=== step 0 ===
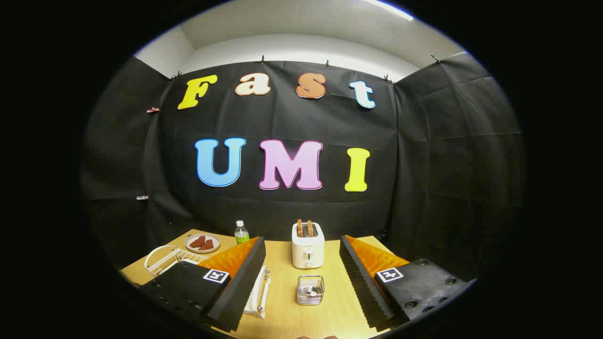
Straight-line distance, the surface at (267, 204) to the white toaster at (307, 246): 39 centimetres.
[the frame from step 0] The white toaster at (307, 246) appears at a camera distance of 49 centimetres.
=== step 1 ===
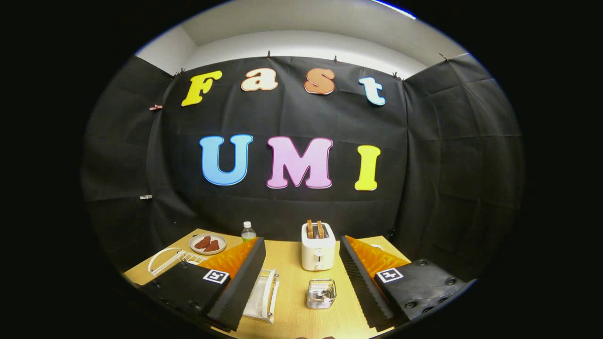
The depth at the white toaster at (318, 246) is 47 centimetres.
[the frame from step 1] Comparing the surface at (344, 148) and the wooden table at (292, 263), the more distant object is the surface at (344, 148).
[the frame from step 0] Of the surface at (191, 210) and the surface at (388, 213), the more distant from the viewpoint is the surface at (388, 213).
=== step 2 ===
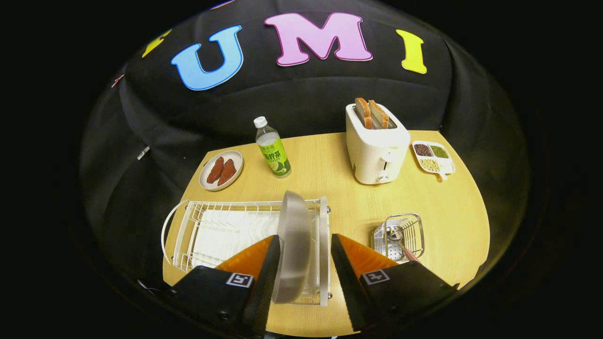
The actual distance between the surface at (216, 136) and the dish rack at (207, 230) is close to 47 centimetres.
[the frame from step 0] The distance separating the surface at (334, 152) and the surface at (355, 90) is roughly 60 centimetres.
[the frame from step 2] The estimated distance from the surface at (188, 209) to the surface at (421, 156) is 77 centimetres.
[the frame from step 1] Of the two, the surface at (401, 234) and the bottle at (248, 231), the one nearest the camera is the bottle at (248, 231).
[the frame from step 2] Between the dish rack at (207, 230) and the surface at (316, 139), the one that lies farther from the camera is the surface at (316, 139).
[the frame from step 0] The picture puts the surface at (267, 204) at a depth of 80 centimetres.
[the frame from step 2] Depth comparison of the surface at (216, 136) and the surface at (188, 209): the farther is the surface at (216, 136).
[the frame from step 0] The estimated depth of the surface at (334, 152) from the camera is 89 centimetres.
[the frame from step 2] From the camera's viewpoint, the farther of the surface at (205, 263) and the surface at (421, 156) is the surface at (421, 156).
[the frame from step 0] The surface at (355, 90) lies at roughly 93 centimetres from the camera.
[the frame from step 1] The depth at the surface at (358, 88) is 86 centimetres.
